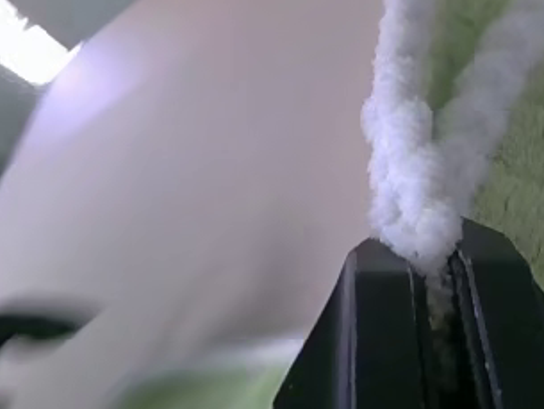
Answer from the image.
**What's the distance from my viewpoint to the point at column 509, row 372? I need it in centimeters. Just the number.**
6.3

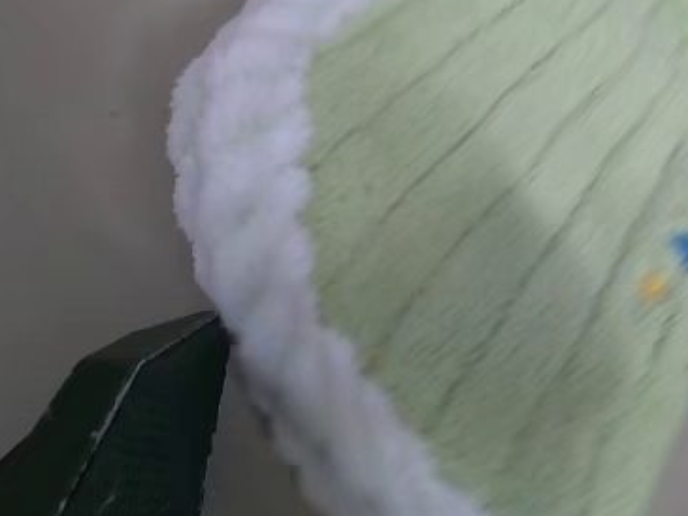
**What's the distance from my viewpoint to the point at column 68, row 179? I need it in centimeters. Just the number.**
8.9

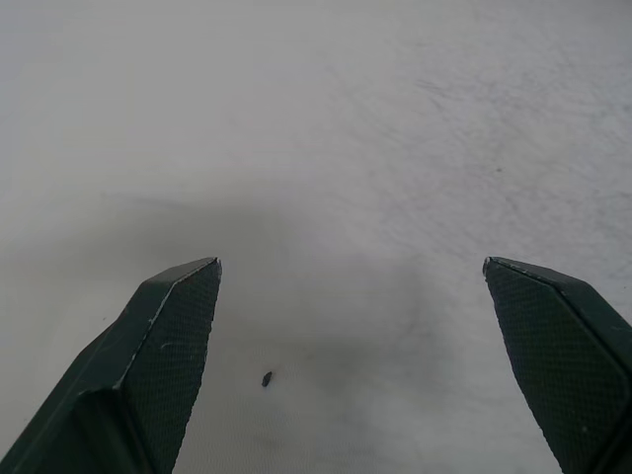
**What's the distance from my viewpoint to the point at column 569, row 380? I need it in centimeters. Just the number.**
6.8

